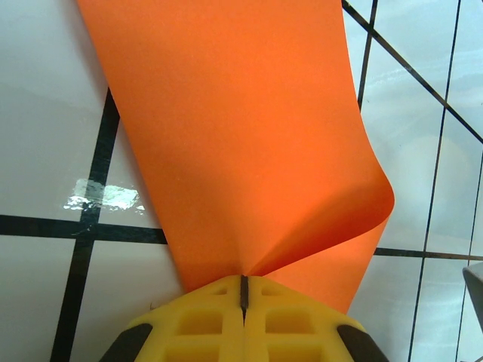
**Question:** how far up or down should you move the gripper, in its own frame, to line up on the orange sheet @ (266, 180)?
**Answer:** Up by 1.1 in

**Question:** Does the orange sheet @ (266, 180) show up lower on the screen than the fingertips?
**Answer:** No

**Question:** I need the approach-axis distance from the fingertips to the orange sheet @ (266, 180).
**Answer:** Approximately 0.9 in

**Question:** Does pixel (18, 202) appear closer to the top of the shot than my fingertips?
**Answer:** Yes

